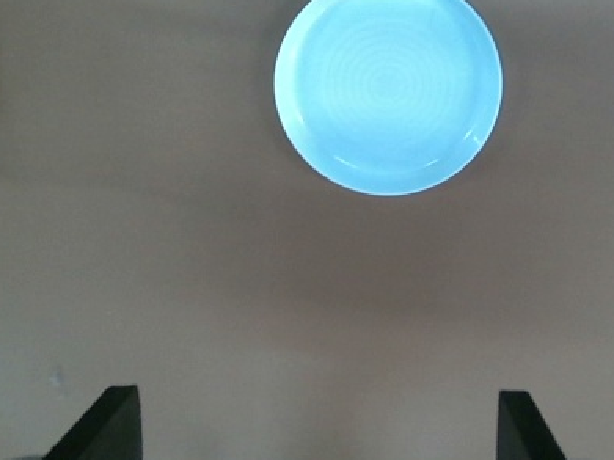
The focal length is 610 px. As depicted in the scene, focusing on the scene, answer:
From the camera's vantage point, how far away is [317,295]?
605mm

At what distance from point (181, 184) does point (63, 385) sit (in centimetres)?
29.4

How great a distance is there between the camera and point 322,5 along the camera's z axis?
46.9 centimetres

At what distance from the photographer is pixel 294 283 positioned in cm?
60.3

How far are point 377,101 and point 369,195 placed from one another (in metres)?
0.089

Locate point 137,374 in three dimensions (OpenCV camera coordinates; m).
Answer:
(-0.180, 0.154, 0.684)

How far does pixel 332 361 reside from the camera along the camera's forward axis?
0.641 meters

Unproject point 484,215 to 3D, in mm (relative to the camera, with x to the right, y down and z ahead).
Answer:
(162, -13, 542)

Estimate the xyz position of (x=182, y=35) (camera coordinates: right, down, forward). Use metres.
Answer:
(-0.103, -0.163, 0.507)

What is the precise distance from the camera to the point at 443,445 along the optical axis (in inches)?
26.48

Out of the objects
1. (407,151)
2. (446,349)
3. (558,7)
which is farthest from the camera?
(446,349)

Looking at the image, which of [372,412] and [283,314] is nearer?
[283,314]

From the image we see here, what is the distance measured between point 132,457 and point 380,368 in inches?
19.75

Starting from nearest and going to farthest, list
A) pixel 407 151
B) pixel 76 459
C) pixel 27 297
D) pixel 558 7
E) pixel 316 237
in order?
pixel 76 459
pixel 558 7
pixel 407 151
pixel 316 237
pixel 27 297

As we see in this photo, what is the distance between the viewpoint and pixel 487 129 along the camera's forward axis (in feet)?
1.623

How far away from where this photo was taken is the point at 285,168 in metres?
0.549

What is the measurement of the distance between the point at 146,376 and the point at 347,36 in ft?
1.389

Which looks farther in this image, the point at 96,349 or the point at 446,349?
the point at 96,349

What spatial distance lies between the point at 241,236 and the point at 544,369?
33.3 cm

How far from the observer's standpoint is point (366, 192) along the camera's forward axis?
531 millimetres

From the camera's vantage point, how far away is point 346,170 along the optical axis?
534 millimetres

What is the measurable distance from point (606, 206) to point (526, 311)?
129mm
